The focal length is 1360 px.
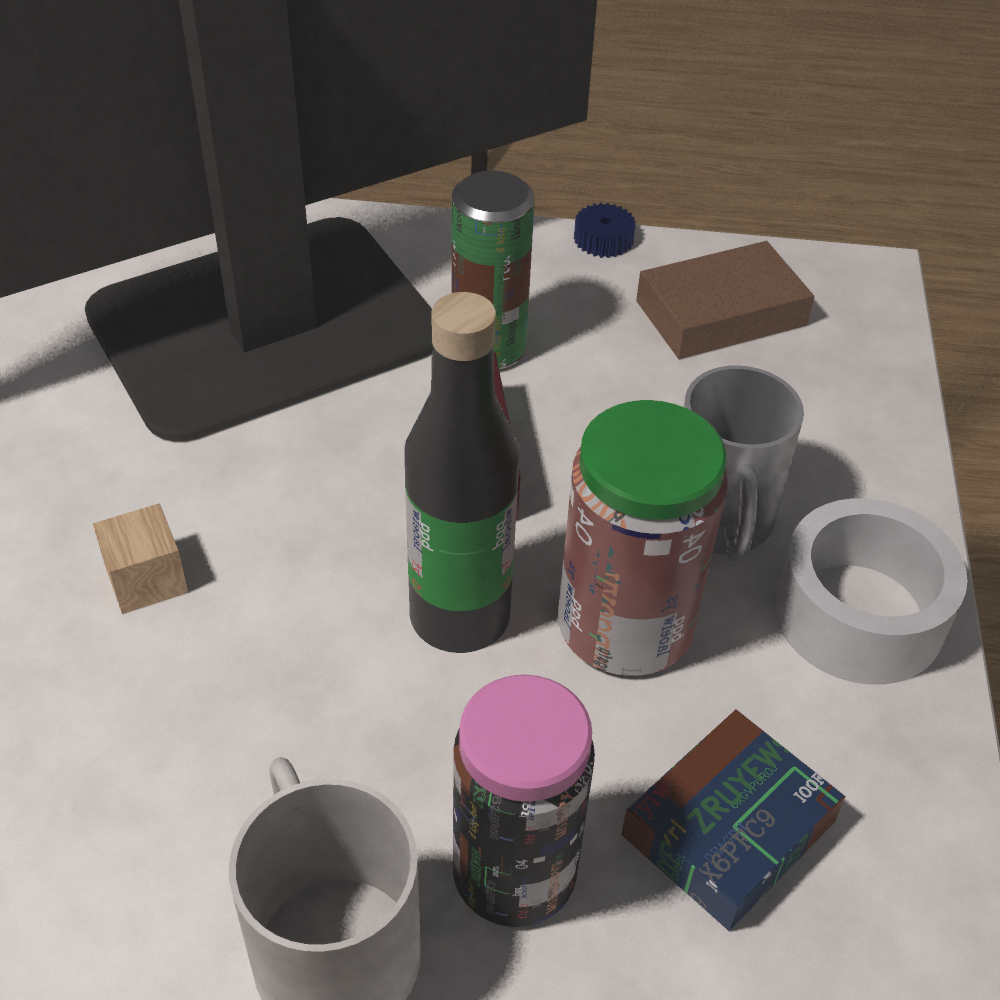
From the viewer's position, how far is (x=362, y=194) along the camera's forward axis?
2.36 metres

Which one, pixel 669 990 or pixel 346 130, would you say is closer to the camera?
pixel 669 990

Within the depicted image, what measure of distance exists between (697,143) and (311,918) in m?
2.07

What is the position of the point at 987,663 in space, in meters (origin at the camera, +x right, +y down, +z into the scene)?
(0.620, 0.208, 1.732)

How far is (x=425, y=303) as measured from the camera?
983mm

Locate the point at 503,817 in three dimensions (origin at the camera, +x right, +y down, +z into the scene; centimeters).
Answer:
(0.2, 13.9, 59.5)

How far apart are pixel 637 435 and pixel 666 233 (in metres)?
0.41

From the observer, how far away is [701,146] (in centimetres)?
249.0

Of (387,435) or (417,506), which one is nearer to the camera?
(417,506)

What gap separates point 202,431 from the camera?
895 mm

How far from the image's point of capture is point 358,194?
2.36m

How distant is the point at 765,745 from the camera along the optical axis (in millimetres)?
721

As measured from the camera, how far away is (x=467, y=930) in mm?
678

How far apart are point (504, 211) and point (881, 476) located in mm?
301

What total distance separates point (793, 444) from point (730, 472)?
0.133 feet

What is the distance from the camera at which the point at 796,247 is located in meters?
1.06

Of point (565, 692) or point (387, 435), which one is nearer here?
point (565, 692)
